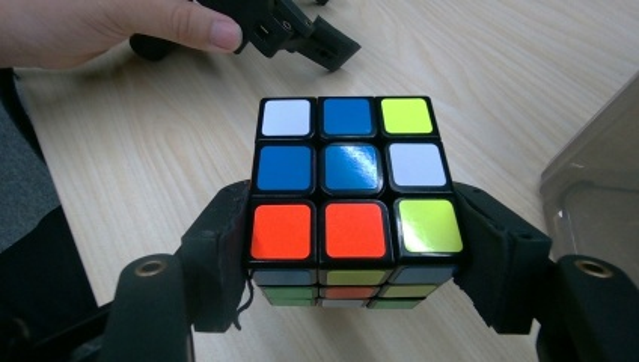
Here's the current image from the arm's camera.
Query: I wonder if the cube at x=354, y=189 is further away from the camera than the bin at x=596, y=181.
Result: no
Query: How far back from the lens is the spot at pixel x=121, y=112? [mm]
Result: 217 mm
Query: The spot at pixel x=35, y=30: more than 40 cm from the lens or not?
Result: no
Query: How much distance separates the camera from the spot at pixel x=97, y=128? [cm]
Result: 21.2 cm
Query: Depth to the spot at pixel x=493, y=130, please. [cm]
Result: 20.9 cm
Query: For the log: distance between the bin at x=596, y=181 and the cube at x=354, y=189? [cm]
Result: 17.6 cm
